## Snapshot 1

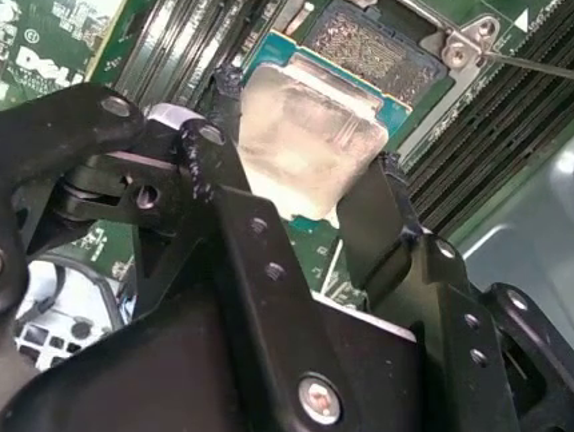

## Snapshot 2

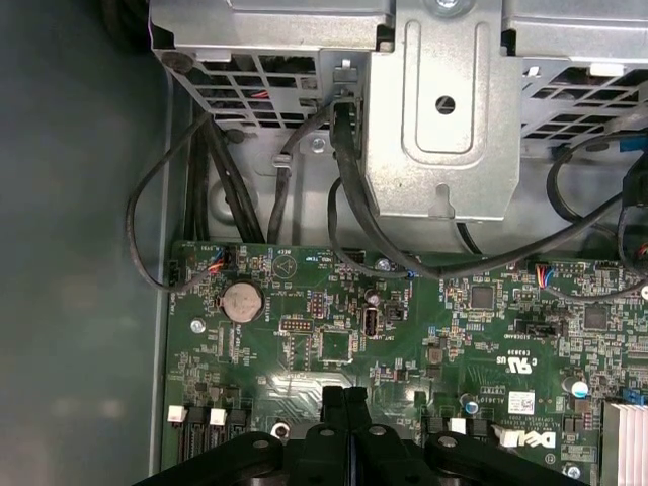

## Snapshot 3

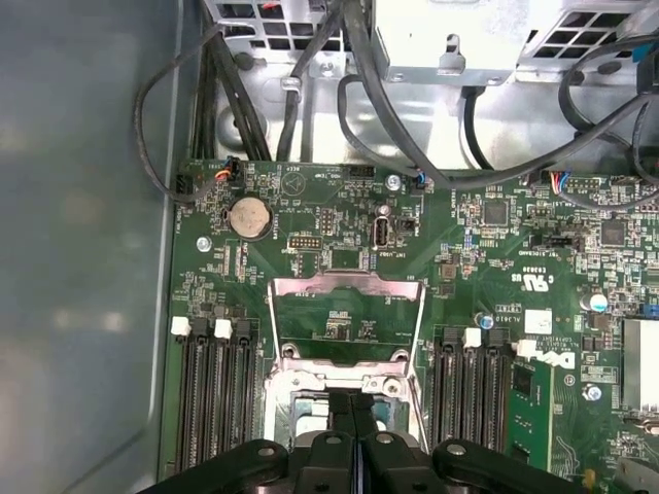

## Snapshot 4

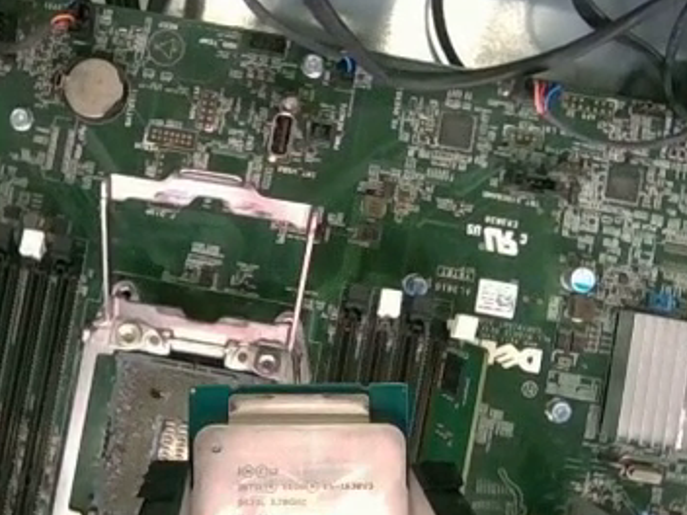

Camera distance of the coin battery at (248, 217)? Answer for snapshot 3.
20.2cm
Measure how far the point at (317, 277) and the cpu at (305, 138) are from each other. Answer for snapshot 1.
13.1cm
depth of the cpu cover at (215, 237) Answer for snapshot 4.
25.8cm
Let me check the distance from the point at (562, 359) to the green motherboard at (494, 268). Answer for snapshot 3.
5.5cm
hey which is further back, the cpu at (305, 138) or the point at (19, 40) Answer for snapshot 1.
The point at (19, 40)
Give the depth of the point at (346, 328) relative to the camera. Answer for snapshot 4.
26.0cm
